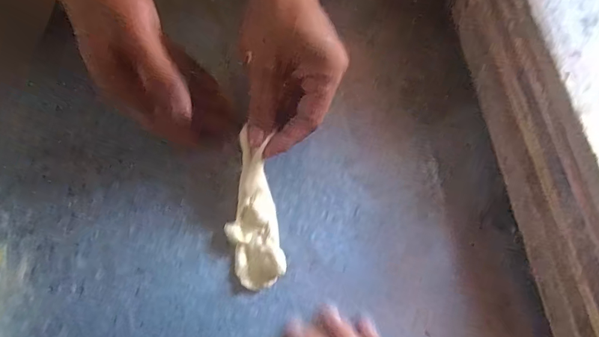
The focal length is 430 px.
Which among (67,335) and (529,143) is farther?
(529,143)

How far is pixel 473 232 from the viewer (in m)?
0.38

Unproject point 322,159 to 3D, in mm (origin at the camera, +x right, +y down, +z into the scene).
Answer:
(19, -7, 393)

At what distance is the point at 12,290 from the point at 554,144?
0.44 meters

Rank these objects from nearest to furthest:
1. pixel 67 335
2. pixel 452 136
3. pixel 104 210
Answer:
1. pixel 67 335
2. pixel 104 210
3. pixel 452 136

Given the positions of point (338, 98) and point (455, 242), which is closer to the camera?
point (455, 242)

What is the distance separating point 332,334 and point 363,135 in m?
0.18

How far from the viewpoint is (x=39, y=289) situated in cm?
33.1

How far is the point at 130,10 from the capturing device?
11.95 inches

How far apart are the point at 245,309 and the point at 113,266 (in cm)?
11.7

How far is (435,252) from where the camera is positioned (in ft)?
1.23

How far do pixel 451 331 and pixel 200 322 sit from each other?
203 mm

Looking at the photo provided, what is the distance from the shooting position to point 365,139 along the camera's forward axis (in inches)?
15.84

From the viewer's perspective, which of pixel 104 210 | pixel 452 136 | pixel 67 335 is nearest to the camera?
pixel 67 335

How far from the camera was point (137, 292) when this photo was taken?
34.0 centimetres

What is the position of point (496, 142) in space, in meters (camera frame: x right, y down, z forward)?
(0.168, -0.020, 0.393)

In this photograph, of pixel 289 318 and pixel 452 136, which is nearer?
pixel 289 318

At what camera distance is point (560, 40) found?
0.34 metres

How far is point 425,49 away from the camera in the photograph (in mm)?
437

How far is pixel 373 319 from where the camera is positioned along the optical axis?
0.35 meters

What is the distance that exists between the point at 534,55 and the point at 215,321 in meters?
0.32

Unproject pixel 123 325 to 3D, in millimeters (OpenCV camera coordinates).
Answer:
(-145, 130, 331)

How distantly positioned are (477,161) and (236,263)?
0.23 m
